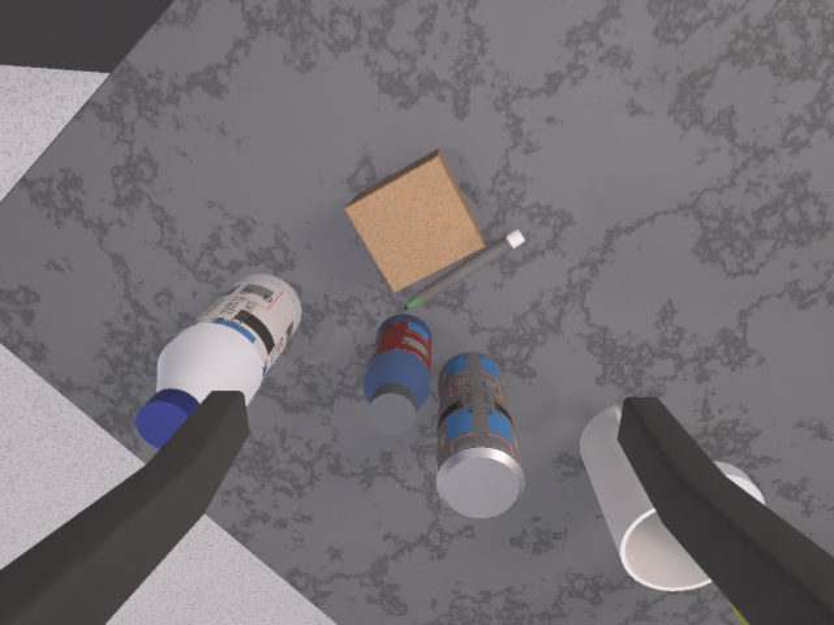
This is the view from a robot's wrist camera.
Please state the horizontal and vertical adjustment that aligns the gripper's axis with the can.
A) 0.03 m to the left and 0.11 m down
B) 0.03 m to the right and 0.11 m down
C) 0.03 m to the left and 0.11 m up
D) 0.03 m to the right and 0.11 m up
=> B
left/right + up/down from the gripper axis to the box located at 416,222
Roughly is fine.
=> 0.01 m to the left and 0.00 m up
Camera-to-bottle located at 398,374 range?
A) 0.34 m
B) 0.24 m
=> A
